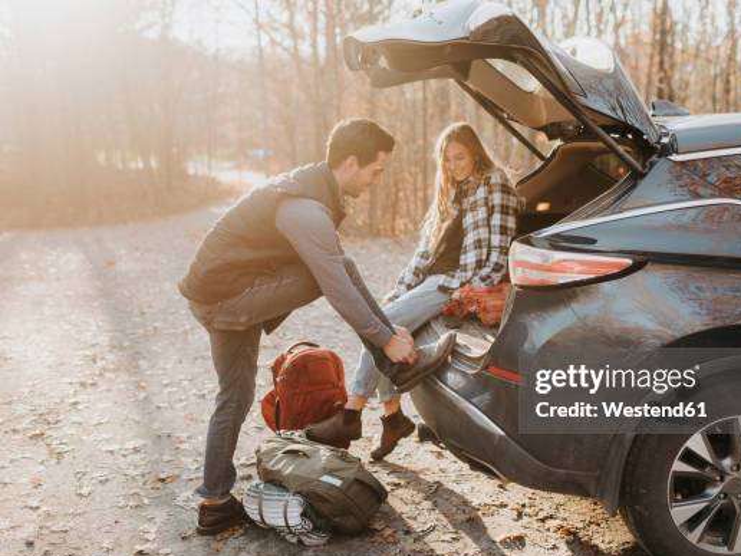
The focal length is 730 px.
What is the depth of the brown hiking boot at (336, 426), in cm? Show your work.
Endpoints: (307, 438), (361, 412)
Actual size ≈ 34.4 cm
Size in the image = sqrt((361 - 307)^2 + (438 - 412)^2) = 60 px
Depth = focal length * actual size / size in the image = 730 * 34.4 / 60 = 418.5 cm
